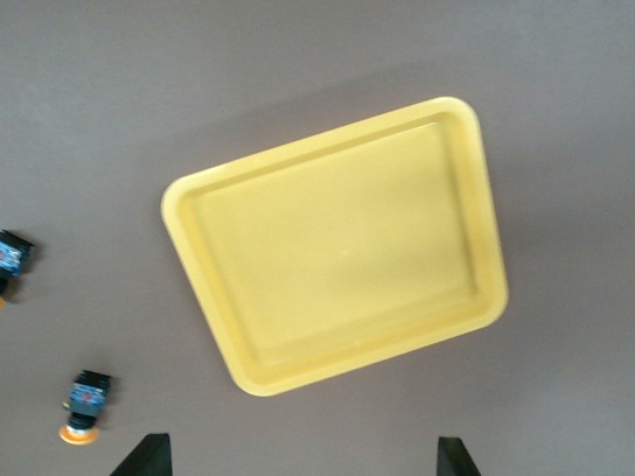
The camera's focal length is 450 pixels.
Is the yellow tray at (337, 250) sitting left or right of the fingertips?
Going by the photo, right.
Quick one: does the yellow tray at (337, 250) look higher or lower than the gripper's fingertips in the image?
In the image, the yellow tray at (337, 250) appears higher than the gripper's fingertips.
